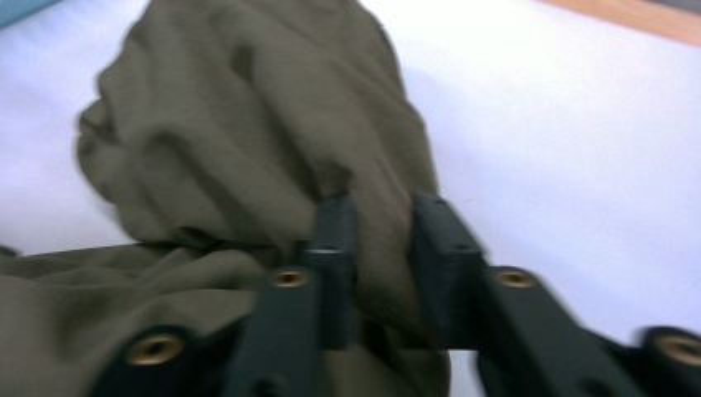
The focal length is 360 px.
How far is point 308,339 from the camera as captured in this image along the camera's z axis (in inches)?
2.09

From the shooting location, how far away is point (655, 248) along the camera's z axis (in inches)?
7.24

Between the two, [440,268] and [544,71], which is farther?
[544,71]

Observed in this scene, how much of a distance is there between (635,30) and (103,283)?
0.44 m

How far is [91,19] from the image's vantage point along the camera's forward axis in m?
0.31

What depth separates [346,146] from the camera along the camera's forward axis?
11.2 cm

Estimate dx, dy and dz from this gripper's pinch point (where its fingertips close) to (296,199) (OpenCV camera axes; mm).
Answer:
(-26, -6, 7)

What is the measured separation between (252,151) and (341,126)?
36mm

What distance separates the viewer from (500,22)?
0.30 m

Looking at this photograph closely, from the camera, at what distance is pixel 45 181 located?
213 millimetres

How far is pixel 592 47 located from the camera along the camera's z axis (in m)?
0.28

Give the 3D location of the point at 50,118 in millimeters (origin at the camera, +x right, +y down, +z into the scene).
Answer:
(-203, -54, 241)

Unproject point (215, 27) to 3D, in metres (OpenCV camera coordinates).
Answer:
(-0.062, -0.078, 0.164)

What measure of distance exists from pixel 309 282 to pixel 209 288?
0.10m

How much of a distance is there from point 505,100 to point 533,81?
0.03m

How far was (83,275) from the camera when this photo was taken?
0.17 metres

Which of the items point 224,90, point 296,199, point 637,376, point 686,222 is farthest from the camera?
point 686,222

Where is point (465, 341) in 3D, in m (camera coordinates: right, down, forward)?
(0.025, 0.031, 0.078)

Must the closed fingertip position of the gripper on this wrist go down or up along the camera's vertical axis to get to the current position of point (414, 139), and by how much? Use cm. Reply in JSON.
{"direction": "up", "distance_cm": 3.0}

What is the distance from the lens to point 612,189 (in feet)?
0.67

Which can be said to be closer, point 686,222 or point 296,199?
point 296,199

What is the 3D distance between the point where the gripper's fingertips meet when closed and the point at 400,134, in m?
0.05

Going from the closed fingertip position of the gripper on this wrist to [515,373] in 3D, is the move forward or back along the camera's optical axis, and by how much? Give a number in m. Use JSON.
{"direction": "back", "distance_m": 0.057}

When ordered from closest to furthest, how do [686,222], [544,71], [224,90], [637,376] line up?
[637,376], [224,90], [686,222], [544,71]

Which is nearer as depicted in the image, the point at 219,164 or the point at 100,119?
the point at 219,164

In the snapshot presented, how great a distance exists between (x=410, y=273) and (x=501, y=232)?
4.45 inches

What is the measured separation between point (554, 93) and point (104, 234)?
11.63 inches
